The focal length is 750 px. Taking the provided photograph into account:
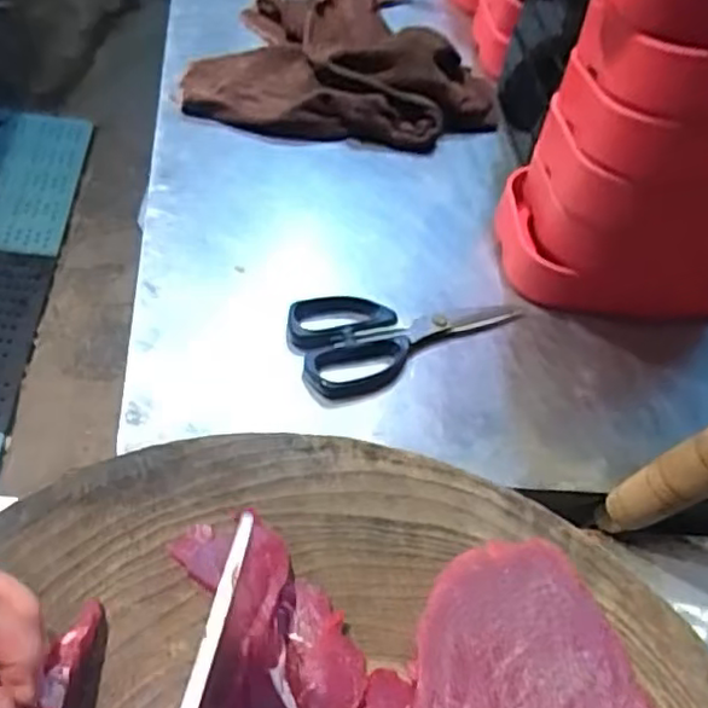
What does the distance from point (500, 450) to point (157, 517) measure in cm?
25.8

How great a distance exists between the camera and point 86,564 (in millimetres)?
307

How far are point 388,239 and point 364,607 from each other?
0.364 meters

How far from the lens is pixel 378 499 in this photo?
0.360m

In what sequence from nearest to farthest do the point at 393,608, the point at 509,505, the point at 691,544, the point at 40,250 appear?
the point at 393,608 → the point at 509,505 → the point at 691,544 → the point at 40,250

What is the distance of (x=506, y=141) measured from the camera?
74.6 centimetres

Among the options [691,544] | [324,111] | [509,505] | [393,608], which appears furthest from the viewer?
[324,111]

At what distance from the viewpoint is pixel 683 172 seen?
0.530 m

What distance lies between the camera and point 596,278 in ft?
1.932

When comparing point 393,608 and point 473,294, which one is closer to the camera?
point 393,608

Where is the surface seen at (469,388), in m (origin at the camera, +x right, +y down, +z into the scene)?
(0.075, 0.028, 0.539)

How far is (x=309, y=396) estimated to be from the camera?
517mm

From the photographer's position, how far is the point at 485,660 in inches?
11.52

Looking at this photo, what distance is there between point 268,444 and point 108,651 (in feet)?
0.425

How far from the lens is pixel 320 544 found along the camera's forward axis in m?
0.339

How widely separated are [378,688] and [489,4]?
695 millimetres

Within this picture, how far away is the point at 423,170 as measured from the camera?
697 millimetres

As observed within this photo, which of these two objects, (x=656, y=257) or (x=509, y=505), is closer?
(x=509, y=505)

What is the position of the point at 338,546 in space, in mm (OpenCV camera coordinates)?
(-8, 91, 340)

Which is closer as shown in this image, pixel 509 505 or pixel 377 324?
pixel 509 505

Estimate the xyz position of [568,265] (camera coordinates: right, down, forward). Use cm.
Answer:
(14.6, -5.5, 58.5)

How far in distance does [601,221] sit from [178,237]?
30.0cm

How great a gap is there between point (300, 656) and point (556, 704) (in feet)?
0.328
